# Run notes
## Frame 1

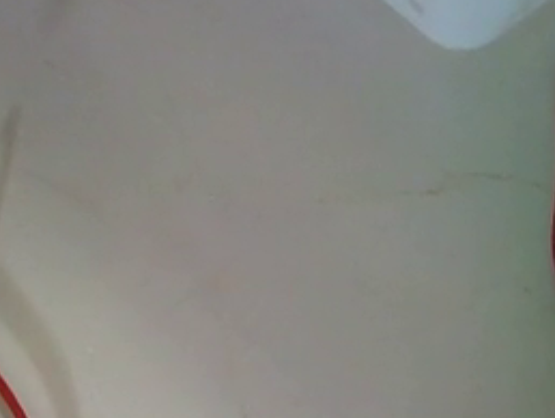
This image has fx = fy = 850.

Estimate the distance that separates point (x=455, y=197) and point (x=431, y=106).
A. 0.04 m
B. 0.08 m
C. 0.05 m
A

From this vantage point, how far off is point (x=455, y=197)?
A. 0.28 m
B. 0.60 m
A

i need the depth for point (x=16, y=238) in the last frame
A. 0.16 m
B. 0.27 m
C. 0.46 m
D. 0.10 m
B

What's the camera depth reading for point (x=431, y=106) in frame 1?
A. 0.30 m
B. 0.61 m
A

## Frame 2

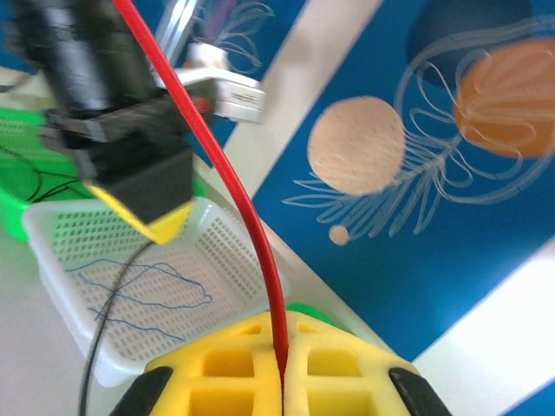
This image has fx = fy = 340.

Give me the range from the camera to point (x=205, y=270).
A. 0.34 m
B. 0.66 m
B

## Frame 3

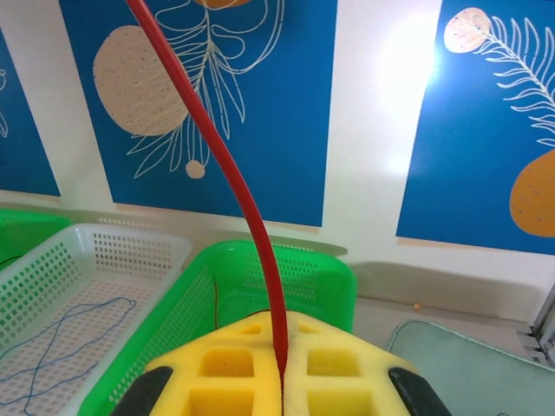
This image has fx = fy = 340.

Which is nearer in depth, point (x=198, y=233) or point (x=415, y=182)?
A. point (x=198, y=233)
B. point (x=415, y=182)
B

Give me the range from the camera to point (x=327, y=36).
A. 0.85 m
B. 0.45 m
B

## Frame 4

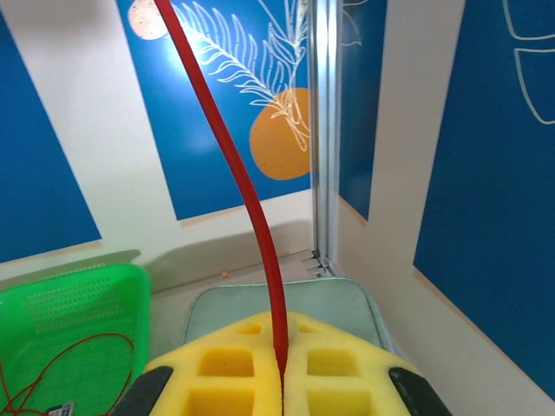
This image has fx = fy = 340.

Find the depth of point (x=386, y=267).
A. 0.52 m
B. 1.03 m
A

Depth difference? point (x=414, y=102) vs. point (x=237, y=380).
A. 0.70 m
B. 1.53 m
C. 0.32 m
C

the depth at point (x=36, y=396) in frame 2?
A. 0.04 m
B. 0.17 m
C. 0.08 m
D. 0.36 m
D

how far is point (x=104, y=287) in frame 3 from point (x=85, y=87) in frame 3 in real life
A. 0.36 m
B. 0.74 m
A

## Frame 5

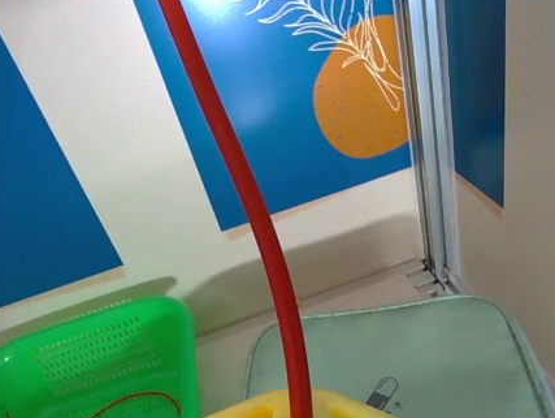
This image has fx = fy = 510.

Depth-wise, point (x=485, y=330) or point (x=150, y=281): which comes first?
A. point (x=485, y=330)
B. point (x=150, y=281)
A

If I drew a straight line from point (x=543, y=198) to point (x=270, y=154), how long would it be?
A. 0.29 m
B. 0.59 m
A

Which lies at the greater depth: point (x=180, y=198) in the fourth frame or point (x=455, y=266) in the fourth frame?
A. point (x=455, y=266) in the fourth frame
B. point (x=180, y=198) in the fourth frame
B

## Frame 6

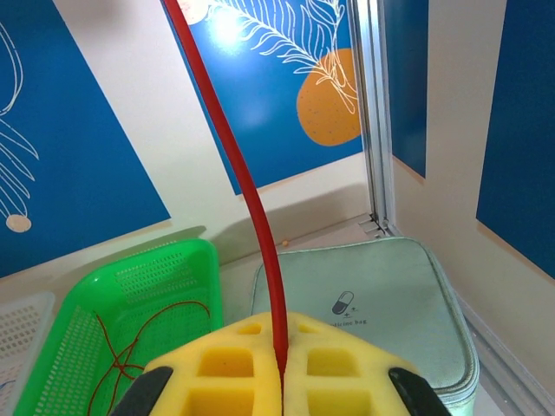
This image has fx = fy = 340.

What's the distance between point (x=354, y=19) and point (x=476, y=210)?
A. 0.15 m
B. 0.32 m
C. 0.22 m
B

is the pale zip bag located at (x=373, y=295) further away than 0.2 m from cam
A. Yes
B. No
A

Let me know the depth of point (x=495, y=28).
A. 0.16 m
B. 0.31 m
B

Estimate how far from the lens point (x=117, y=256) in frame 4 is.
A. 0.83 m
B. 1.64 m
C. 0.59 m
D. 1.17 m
C

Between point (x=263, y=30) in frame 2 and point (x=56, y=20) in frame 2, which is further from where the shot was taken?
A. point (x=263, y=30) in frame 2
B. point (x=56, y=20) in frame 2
A

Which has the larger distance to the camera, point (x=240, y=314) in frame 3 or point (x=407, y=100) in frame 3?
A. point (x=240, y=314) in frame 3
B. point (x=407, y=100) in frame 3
A

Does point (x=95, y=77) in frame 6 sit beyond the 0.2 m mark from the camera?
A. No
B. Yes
B

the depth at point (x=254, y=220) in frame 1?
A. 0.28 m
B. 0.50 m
A

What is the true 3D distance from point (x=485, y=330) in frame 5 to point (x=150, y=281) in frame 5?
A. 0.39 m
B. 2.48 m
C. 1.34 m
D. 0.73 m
A

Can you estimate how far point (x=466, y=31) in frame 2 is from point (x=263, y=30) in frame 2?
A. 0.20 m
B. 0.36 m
B

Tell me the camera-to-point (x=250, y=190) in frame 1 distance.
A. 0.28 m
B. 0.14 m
A

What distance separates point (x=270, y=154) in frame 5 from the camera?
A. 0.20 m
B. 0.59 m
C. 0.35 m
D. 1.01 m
B

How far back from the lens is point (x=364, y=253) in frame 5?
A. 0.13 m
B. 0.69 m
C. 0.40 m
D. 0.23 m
B

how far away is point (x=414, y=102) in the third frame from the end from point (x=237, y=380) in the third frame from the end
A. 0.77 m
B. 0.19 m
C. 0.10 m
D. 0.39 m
D

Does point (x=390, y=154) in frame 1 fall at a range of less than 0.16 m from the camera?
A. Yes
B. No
B

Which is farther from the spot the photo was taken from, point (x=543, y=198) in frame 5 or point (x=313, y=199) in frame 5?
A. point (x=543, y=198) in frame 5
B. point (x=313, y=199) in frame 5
B

